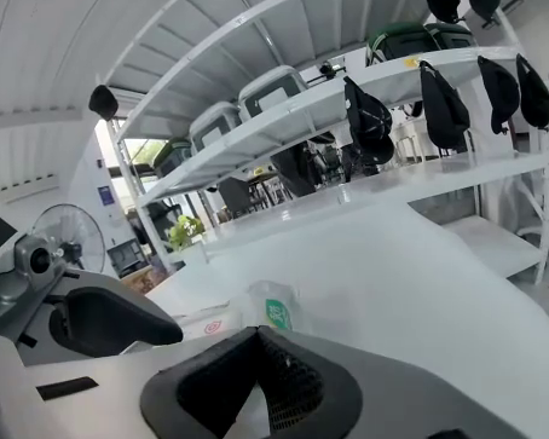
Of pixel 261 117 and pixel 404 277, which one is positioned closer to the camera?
pixel 404 277

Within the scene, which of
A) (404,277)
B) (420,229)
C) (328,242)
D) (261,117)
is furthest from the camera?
(261,117)

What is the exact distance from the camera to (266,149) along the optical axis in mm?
1172

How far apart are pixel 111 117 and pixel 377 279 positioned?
141.4 cm

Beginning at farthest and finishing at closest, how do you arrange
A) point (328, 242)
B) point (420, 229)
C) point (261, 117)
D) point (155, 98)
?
1. point (155, 98)
2. point (261, 117)
3. point (328, 242)
4. point (420, 229)

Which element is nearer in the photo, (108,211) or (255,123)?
(255,123)

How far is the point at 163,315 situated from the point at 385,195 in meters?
0.677

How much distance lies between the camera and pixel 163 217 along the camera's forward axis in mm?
1624

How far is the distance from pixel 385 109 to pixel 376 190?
301mm

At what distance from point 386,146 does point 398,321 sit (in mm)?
546

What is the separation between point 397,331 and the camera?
0.111 m

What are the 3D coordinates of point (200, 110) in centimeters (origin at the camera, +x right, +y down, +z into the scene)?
(-47.5, -73.5, 107.3)

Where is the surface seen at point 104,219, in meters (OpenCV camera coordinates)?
(-3.596, -0.090, 2.964)

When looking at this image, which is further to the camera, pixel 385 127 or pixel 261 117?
pixel 261 117

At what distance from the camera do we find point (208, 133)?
84.2 centimetres

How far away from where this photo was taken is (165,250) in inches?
37.87

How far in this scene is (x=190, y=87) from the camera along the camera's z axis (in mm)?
805

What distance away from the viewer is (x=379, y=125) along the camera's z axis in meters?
0.467

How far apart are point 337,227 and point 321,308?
24.7cm

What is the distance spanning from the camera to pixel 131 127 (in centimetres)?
78.9

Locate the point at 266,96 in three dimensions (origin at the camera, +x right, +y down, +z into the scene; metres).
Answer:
(-0.025, -0.527, 0.711)

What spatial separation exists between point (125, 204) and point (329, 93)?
485.3cm

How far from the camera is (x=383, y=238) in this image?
26.3 cm
